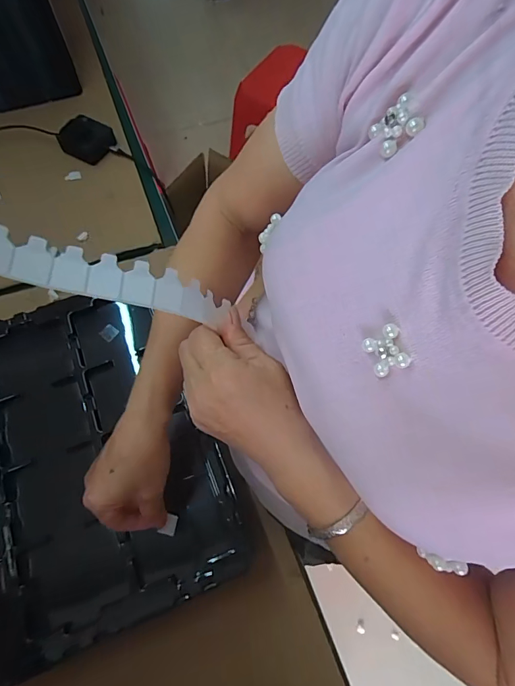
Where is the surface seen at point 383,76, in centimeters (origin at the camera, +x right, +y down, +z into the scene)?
(6.2, -13.0, 19.8)

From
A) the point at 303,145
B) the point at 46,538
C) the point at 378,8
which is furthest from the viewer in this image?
the point at 46,538

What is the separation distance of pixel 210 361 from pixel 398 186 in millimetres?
155

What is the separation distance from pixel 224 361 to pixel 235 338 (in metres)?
0.033

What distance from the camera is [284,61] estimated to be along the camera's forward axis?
1.254 meters

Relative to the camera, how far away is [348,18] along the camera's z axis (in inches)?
8.42

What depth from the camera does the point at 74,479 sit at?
17.24 inches

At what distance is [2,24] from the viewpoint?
0.801 meters

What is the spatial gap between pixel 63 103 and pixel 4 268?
2.564 feet

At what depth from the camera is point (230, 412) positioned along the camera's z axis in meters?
0.273

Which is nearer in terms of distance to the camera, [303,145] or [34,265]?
[34,265]

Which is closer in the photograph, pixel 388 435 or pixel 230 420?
pixel 388 435

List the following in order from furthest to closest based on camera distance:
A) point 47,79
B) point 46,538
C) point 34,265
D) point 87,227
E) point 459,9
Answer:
1. point 47,79
2. point 87,227
3. point 46,538
4. point 34,265
5. point 459,9

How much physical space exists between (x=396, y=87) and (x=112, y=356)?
0.406 m

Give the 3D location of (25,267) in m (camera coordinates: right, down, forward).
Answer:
(-0.132, -0.043, 0.231)

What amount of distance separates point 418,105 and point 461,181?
0.149ft

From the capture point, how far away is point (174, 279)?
0.881 ft

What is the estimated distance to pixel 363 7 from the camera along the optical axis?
0.668ft

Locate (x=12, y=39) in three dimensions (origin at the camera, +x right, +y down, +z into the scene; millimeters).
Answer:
(-499, -620, 826)

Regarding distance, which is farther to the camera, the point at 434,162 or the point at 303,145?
the point at 303,145

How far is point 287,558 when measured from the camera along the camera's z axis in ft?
1.640

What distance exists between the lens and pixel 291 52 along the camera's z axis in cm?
126.6

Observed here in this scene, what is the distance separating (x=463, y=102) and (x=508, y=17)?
3.4 cm
